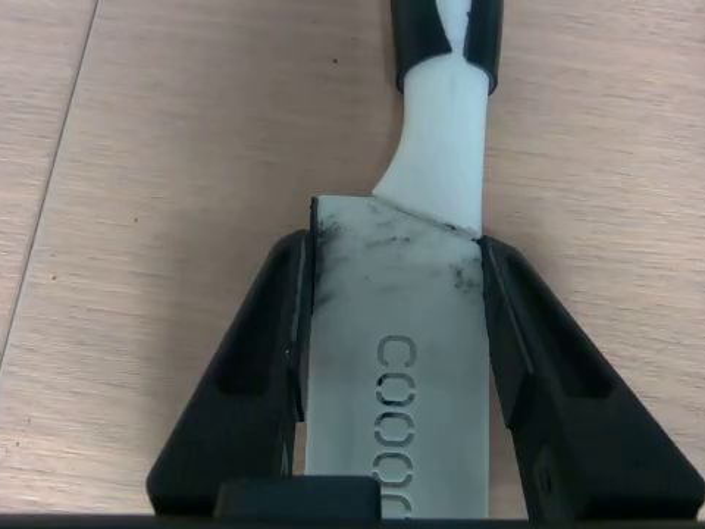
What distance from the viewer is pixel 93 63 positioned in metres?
0.15

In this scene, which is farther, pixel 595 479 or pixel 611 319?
pixel 611 319

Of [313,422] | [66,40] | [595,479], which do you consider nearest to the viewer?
[595,479]

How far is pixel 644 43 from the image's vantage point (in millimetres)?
159

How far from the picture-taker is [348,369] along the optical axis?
4.50 inches

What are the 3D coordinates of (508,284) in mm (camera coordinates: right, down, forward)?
(34, 4, 106)

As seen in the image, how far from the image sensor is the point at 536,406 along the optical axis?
0.276 feet

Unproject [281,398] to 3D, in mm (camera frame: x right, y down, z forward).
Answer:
(-12, 22, 80)

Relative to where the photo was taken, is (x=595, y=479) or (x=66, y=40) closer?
(x=595, y=479)

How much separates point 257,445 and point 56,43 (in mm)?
142

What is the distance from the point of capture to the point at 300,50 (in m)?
0.15

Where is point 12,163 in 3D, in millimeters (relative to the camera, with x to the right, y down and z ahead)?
(-95, -28, 136)

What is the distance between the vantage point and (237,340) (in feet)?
0.30

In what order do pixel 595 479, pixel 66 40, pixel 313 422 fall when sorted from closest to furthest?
pixel 595 479 → pixel 313 422 → pixel 66 40

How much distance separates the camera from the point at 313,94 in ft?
0.48

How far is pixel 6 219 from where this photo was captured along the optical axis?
5.18 inches

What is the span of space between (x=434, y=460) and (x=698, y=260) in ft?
0.33

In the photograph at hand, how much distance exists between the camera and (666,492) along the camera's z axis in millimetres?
64

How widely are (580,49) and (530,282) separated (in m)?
0.10

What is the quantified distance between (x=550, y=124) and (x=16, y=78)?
0.16m

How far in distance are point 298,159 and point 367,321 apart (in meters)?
0.05

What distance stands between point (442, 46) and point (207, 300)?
0.304 feet

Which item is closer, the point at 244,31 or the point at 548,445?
the point at 548,445
